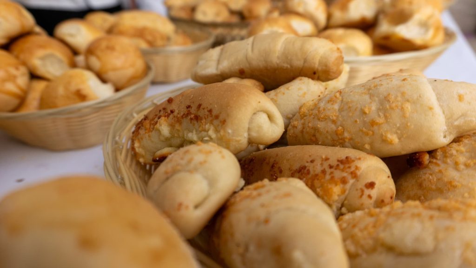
est. length of the round dinner roll at (74, 89): 7 cm
grip width for the bread roll at (270, 60): 5 cm
the bread roll at (270, 60) length estimate: 13 cm
